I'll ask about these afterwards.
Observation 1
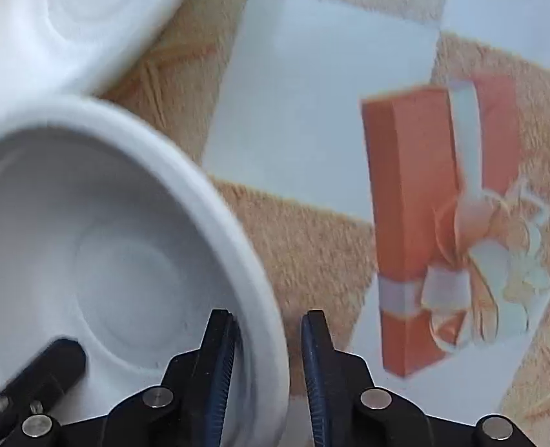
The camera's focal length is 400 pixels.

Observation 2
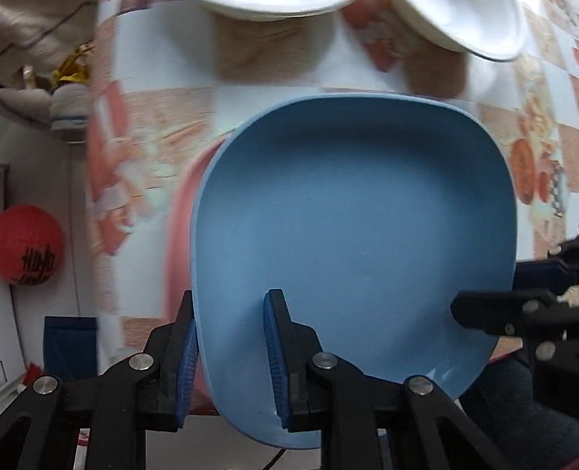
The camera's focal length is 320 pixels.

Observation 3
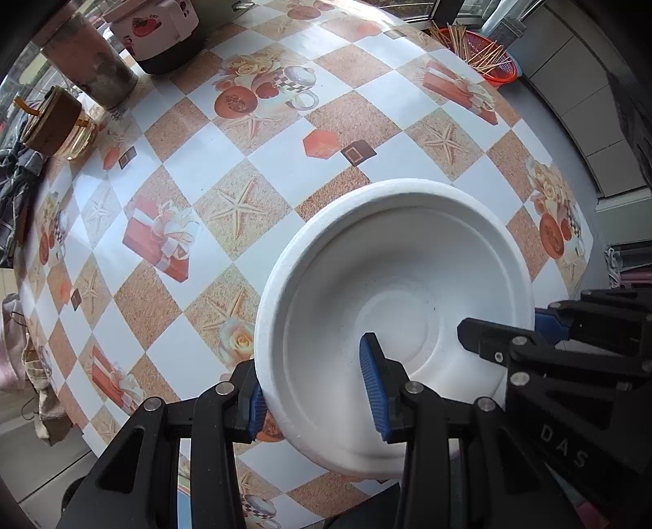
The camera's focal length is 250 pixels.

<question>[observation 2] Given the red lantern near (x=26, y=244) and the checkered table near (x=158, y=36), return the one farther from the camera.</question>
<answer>the red lantern</answer>
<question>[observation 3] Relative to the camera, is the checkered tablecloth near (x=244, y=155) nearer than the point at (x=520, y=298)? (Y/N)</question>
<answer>N</answer>
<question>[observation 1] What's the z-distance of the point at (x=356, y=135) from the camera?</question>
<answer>4.6 inches</answer>
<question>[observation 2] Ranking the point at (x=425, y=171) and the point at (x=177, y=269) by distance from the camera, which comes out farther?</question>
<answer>the point at (x=177, y=269)</answer>
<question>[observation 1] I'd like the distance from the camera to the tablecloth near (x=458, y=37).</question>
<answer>4.1 inches</answer>
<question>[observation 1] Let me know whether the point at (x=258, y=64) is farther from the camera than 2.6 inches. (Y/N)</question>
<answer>Y</answer>
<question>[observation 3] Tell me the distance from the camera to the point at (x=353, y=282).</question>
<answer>5.4 inches</answer>
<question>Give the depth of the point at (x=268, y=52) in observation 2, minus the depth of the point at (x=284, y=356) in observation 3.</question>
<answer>2.1 inches</answer>
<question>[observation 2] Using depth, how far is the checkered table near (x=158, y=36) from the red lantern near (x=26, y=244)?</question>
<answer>24.9 inches</answer>
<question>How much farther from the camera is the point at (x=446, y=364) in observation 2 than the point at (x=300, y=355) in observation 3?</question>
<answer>0.9 inches</answer>
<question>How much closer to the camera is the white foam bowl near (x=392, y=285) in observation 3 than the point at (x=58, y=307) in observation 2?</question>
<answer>20.3 inches</answer>
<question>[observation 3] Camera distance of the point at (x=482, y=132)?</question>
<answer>8.8 inches</answer>
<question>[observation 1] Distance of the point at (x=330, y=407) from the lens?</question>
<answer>3.0 inches</answer>
